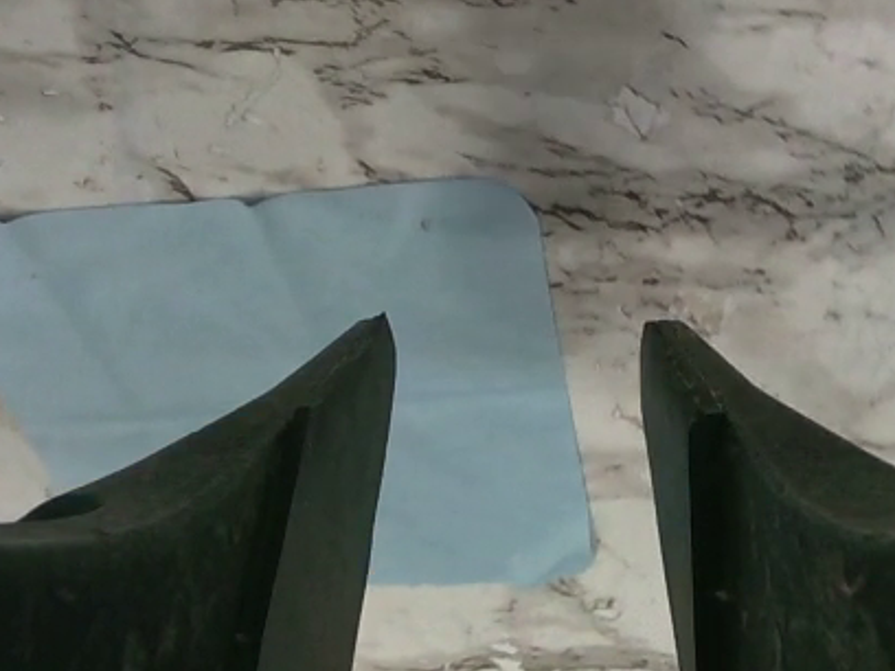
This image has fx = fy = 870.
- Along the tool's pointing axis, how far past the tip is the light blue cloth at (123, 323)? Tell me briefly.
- 0.027 meters from the fingertips.
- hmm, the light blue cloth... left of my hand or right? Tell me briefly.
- Left, that's it.
